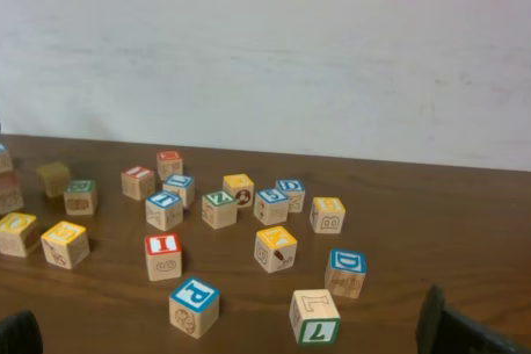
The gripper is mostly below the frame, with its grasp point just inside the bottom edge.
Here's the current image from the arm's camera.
What's the forward offset of the cube near x=196, y=296 from the fingertips along the tool axis? Give it in cm. A rough figure will do.
17 cm
Identify whether the cube near x=196, y=296 is left or right of the gripper in the image.
Left
